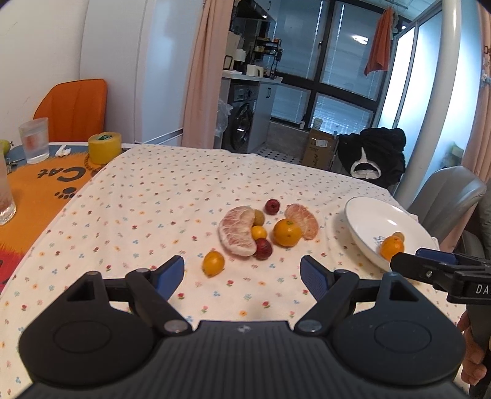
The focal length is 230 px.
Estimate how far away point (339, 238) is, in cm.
34.2
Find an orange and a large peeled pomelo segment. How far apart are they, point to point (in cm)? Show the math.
Orange: at (287, 233), depth ≈ 29.3 cm
Large peeled pomelo segment: at (234, 227), depth ≈ 29.2 cm
Difference in the image plane ≈ 6.9 cm
Depth difference = 29.3 - 29.2 = 0.1 cm
Distance = √(difference in the image plane² + depth difference²) = √(6.9² + 0.1²) = 6.9 cm
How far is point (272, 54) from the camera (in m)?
2.297
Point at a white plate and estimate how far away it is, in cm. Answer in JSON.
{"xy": [372, 219], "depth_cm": 38.5}
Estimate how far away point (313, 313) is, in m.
0.066
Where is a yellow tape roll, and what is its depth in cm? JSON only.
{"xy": [104, 146], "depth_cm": 40.2}
